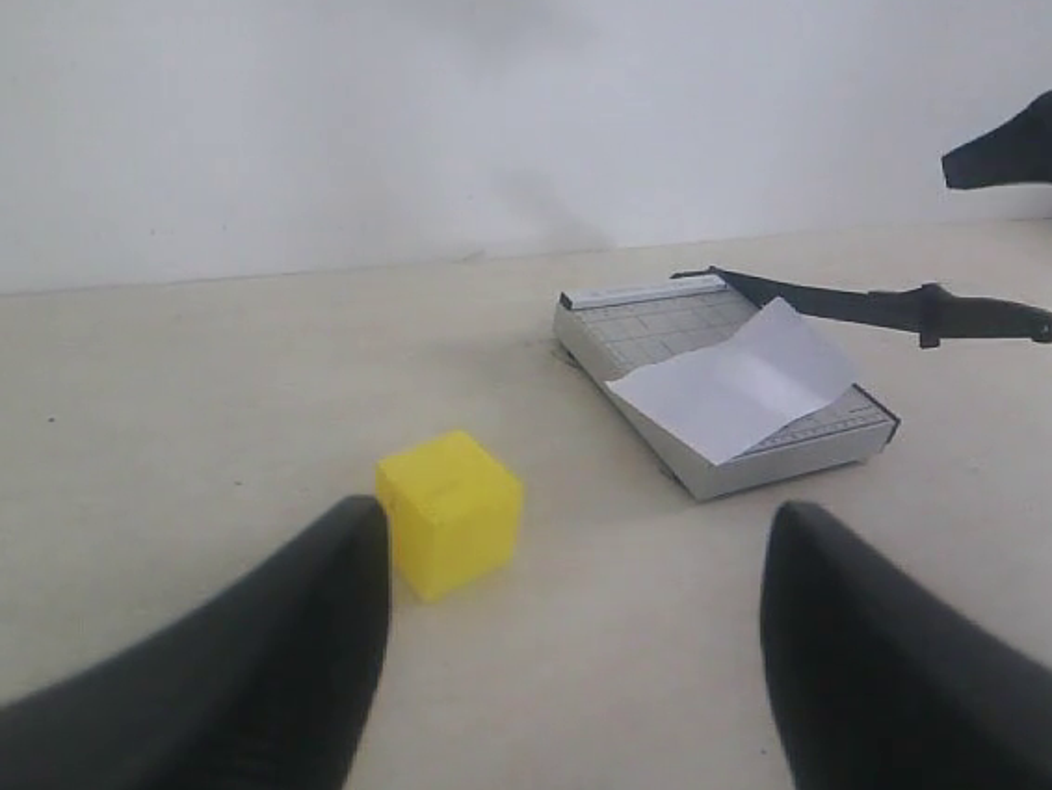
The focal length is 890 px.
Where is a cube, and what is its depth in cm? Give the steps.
Pixel: (448, 513)
Edges: (425, 443), (479, 579)
Apparent size = sqrt((479 - 425)^2 + (579 - 443)^2) = 146 px
Real size: about 8.7 cm
Distance from the camera = focal length * real size / apparent size = 890 * 8.7 / 146 = 53.0 cm
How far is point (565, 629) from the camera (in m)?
0.51
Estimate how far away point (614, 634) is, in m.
0.51
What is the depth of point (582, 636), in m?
0.51
